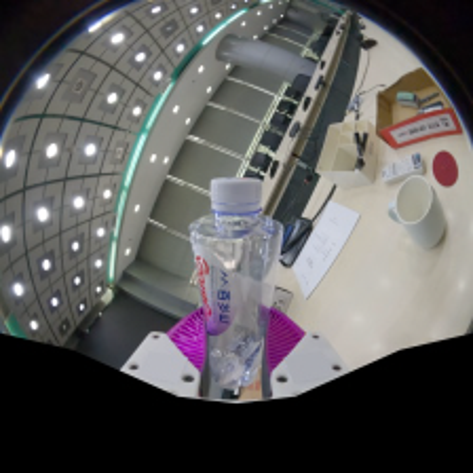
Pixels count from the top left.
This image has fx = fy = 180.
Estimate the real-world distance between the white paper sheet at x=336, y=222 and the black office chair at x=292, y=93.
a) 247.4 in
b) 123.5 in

a) 247.4 in

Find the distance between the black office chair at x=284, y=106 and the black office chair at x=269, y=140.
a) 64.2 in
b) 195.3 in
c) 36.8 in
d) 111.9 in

a) 64.2 in

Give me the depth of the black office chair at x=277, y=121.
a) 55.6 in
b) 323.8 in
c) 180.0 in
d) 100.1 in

c) 180.0 in

